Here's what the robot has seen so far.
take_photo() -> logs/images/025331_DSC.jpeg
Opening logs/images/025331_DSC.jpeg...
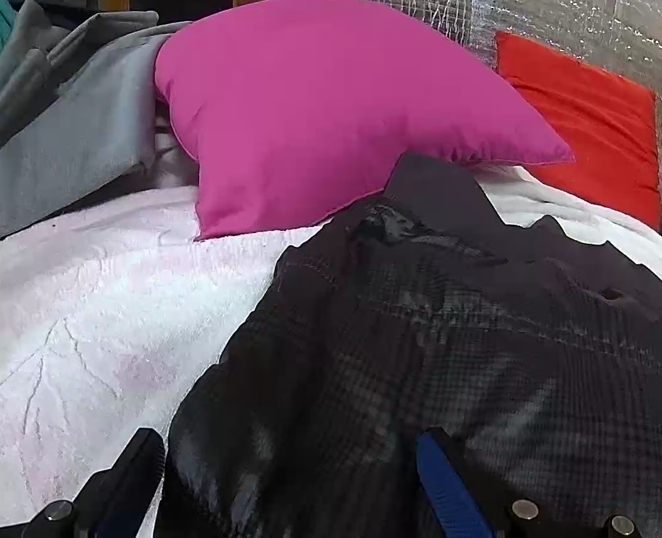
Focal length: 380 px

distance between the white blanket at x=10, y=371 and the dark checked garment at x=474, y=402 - 25.0 centimeters
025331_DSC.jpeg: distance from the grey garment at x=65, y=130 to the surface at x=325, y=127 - 29.2 centimeters
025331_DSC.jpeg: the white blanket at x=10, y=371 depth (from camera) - 16.0 centimeters
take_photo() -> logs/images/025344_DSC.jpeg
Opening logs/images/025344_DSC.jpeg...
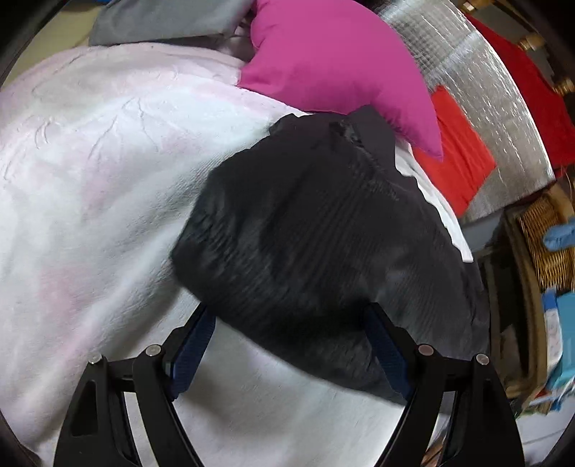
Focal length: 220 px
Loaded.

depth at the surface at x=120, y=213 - 10.8 centimeters
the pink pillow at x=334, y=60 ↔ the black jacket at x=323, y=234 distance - 28.3 centimeters
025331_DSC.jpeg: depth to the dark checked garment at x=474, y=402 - 14.2 centimeters
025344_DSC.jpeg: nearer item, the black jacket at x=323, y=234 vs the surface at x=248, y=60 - the black jacket at x=323, y=234
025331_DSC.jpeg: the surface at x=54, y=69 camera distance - 34.3 centimeters
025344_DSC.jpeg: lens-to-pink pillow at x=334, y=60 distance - 23.0 centimeters
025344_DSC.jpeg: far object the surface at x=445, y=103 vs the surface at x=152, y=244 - the surface at x=445, y=103
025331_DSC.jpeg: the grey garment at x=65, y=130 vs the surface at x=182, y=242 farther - the grey garment at x=65, y=130
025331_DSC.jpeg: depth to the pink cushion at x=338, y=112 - 32.3 centimeters
